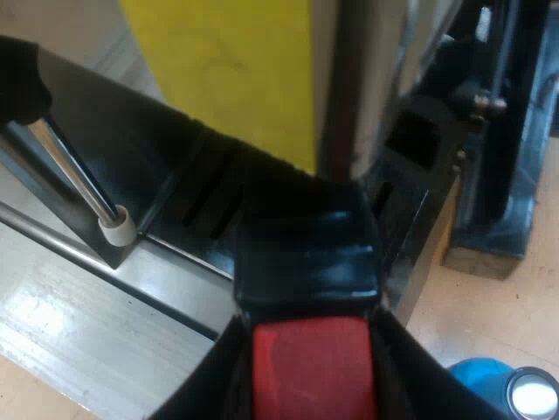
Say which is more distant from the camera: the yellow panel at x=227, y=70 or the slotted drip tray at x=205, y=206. the slotted drip tray
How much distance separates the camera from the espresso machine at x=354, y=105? approximately 5.6 centimetres
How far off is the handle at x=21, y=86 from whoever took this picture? approximately 14.2 centimetres
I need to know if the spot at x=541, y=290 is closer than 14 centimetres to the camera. no
